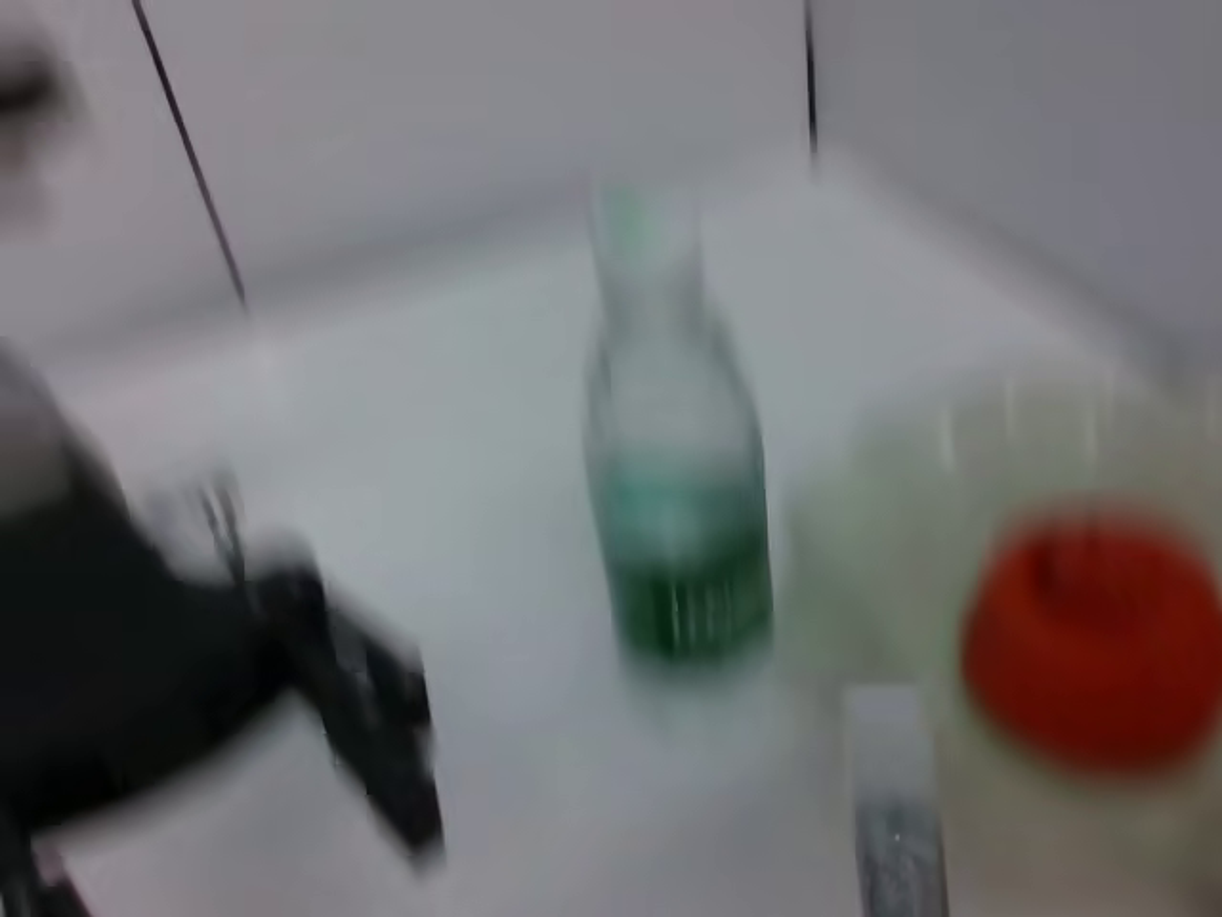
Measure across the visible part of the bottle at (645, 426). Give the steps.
Physical span: about 5.6 cm
Opposite edges: (586, 430), (756, 419)
Span in the image = sqrt((756 - 586)^2 + (430 - 419)^2) = 170 px
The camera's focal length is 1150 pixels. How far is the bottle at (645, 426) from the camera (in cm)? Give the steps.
Depth = focal length * physical span / span in the image = 1150 * 5.6 / 170 = 37.9 cm
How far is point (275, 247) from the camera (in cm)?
77.4
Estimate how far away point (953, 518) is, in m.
0.453
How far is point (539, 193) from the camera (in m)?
0.787
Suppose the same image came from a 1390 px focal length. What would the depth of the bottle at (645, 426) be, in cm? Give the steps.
Depth = focal length * physical span / span in the image = 1390 * 5.6 / 170 = 45.8 cm
